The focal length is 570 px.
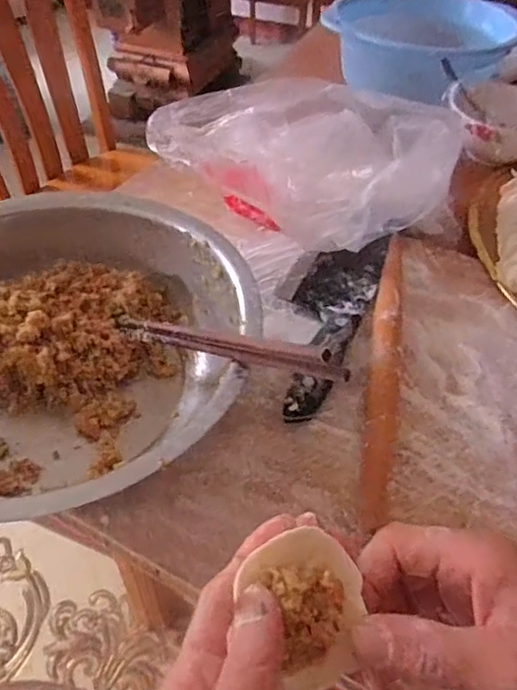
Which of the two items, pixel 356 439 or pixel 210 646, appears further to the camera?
pixel 356 439

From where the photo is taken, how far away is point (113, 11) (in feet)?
5.929

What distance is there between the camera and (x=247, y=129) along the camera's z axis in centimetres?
59.7

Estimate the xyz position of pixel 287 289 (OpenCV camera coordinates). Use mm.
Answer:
(25, -50, 506)

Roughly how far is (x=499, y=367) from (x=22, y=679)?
0.920 meters

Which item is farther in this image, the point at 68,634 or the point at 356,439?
the point at 68,634

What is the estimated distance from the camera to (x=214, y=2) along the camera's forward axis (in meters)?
2.034

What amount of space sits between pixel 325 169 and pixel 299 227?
0.505 ft

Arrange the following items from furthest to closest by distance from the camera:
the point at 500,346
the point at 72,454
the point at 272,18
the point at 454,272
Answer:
1. the point at 272,18
2. the point at 454,272
3. the point at 500,346
4. the point at 72,454

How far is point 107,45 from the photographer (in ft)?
6.354

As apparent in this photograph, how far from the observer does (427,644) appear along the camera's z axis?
0.768ft

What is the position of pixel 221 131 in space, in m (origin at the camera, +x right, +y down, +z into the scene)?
(-0.040, -0.229, 0.600)

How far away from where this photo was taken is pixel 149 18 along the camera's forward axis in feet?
6.148

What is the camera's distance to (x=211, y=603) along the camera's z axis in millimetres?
251

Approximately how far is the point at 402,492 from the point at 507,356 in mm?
165

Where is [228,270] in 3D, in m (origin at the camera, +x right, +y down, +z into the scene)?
(-0.022, -0.056, 0.424)

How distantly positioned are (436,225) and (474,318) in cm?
12.3

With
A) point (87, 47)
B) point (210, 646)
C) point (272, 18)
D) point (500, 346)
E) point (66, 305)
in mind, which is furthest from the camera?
point (272, 18)

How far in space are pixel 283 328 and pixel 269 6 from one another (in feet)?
8.017

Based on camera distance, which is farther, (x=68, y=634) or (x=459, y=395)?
(x=68, y=634)

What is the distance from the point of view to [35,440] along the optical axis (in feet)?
1.318

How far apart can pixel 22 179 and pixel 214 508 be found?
1.009 metres

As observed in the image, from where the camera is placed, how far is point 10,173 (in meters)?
1.130
